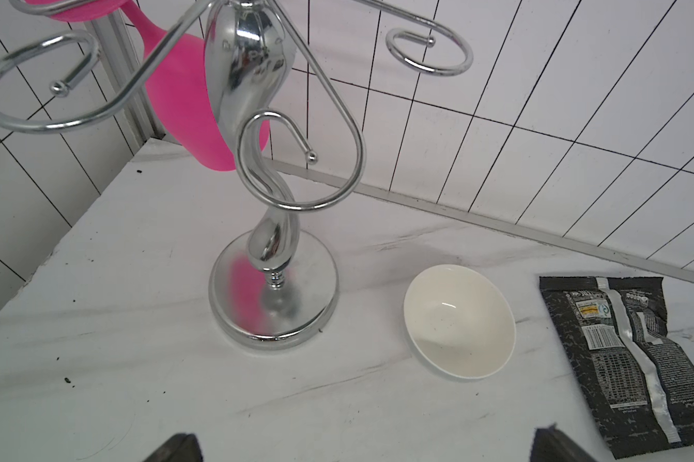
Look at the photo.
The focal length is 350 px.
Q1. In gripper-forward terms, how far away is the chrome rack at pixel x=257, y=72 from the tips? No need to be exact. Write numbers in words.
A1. Sixteen centimetres

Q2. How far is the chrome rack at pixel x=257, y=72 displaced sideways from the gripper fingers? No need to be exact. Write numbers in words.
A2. Left six centimetres

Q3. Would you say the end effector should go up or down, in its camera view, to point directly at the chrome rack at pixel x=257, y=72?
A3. Up

